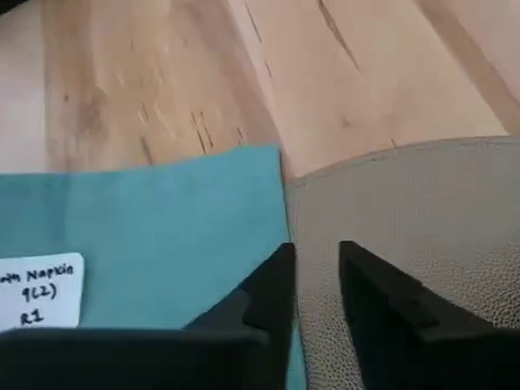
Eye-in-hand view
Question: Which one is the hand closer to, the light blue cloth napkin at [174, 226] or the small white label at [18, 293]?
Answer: the light blue cloth napkin

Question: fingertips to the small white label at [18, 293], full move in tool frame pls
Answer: left by 0.144 m, down by 0.048 m, forward by 0.049 m

